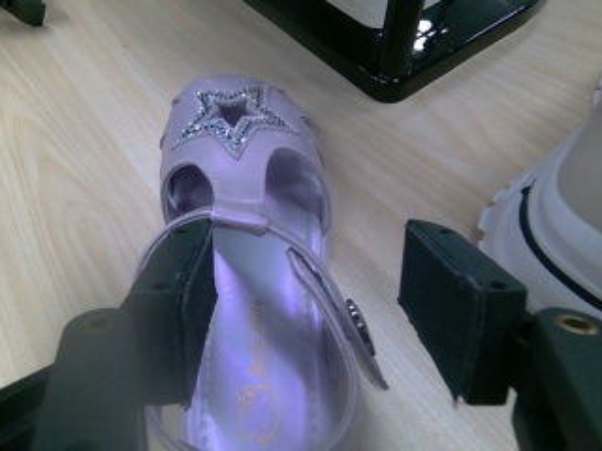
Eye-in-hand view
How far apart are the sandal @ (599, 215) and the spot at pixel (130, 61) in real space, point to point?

10.0 inches

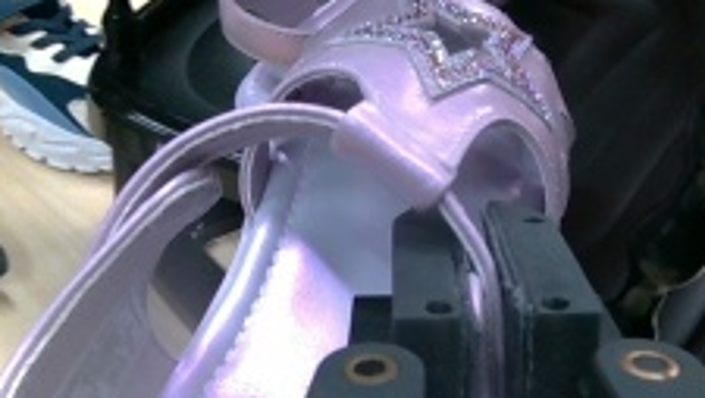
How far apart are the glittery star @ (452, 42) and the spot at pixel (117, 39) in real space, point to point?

8.3 inches

